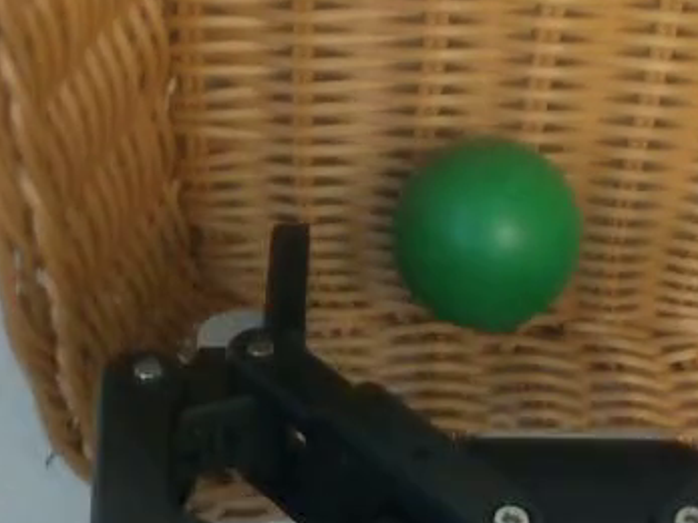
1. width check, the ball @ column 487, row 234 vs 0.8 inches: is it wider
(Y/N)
Y.
